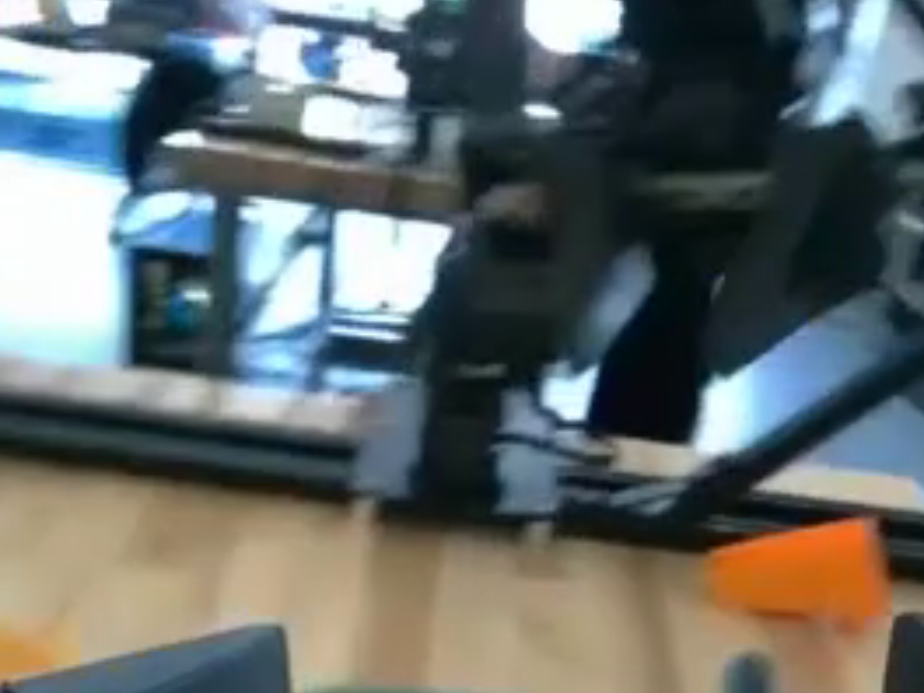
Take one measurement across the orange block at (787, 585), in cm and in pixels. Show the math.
True size ~ 9.7 cm
Opposite edges: (720, 599), (888, 565)
Size in pixels = sqrt((888 - 720)**2 + (599 - 565)**2) = 171 px
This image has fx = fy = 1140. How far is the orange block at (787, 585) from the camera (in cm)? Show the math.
Distance = focal length * true size / size in pixels = 1140 * 9.7 / 171 = 64.7 cm
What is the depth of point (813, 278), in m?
0.33
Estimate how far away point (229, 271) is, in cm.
207.5
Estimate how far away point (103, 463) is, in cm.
71.3
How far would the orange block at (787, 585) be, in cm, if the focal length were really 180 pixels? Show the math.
Distance = focal length * true size / size in pixels = 180 * 9.7 / 171 = 10.2 cm
